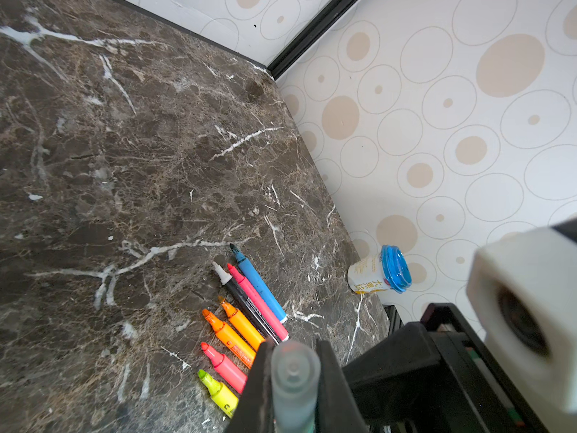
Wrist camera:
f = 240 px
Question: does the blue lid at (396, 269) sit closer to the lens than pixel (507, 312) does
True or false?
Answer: false

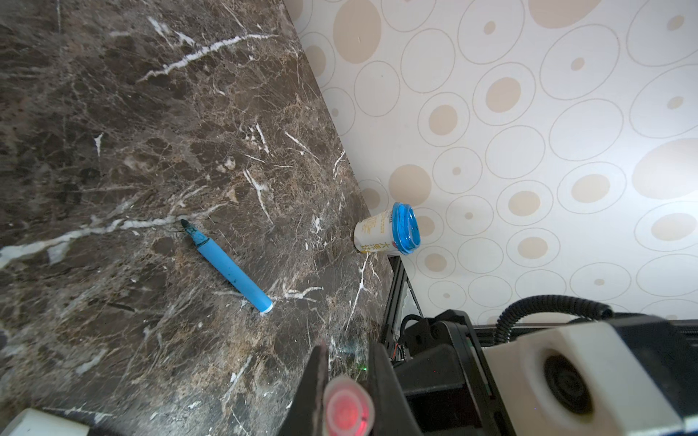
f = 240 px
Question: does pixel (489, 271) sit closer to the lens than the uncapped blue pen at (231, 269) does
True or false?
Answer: false

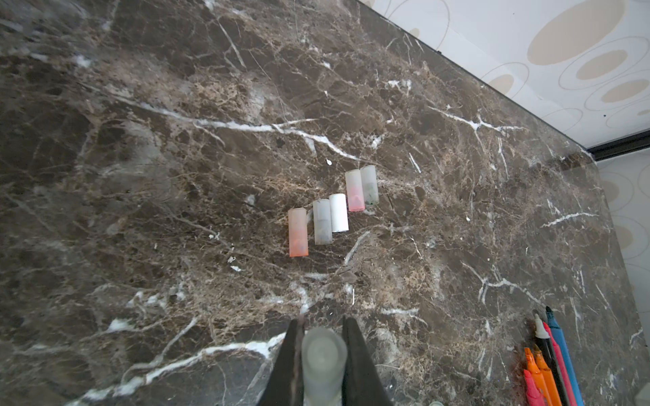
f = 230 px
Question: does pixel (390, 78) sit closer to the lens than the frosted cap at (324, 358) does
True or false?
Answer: false

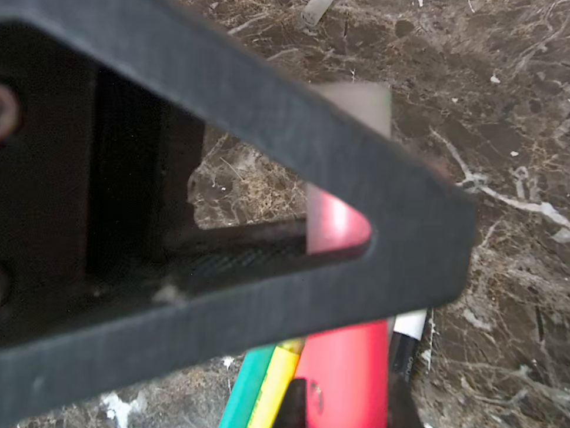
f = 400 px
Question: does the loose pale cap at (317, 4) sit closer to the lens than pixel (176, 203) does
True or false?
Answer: false

